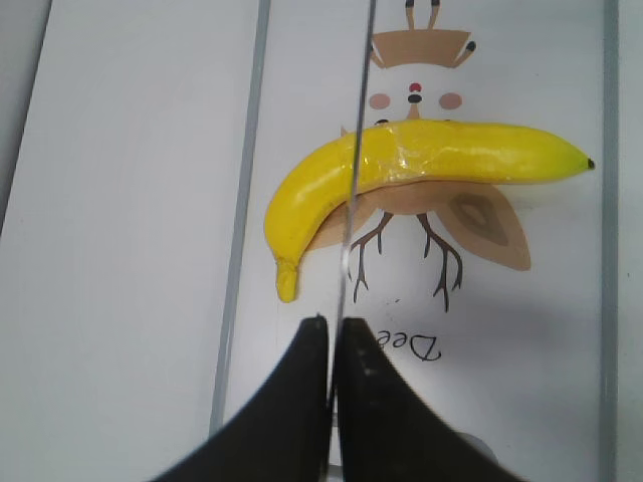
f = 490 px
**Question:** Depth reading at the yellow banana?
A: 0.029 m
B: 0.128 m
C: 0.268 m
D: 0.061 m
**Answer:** C

